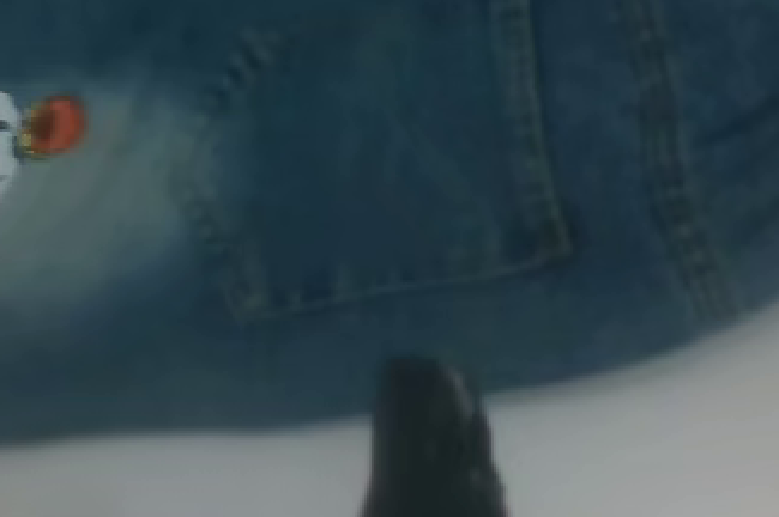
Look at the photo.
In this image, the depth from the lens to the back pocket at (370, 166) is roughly 0.502 m.
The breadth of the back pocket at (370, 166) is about 0.125 m.
